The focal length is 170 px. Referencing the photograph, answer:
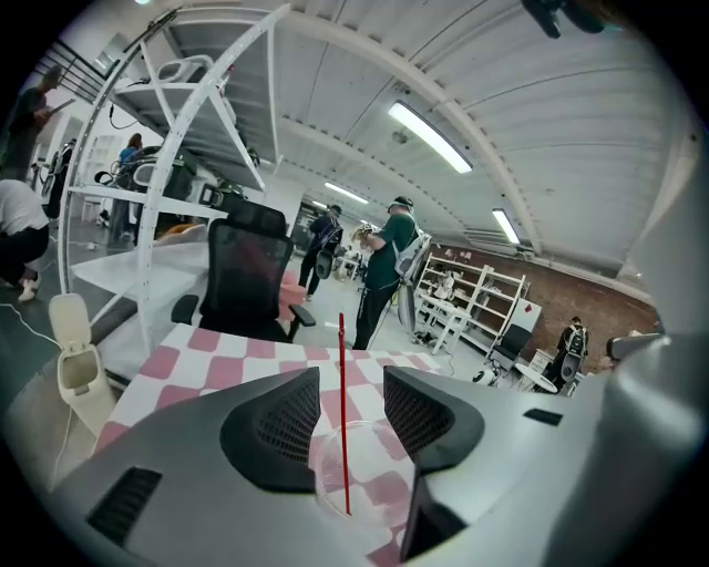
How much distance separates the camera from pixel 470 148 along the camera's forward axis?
1540 mm

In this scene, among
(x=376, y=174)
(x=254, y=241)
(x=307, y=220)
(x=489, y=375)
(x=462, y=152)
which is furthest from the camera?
(x=307, y=220)

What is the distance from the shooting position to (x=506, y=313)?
3.125 m

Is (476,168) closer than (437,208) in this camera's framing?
Yes

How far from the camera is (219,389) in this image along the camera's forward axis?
21.2 centimetres

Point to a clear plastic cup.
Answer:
[371,487]

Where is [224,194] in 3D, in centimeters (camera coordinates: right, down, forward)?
(-99.3, -70.7, 100.4)

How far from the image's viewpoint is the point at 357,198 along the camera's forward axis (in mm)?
4215

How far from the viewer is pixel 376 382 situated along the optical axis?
0.382m

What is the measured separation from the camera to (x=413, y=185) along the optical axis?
3203 mm

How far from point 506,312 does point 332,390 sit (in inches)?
183.62

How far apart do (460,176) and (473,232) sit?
2.188 meters

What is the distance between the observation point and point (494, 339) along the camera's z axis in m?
3.262

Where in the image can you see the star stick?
(342, 409)

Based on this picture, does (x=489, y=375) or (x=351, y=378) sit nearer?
(x=351, y=378)

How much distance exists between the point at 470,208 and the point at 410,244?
305.9cm

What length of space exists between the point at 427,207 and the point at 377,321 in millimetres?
3572

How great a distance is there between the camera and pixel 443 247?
493.4 cm

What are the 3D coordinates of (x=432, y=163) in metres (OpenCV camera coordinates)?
(1.287, -2.003, 2.219)
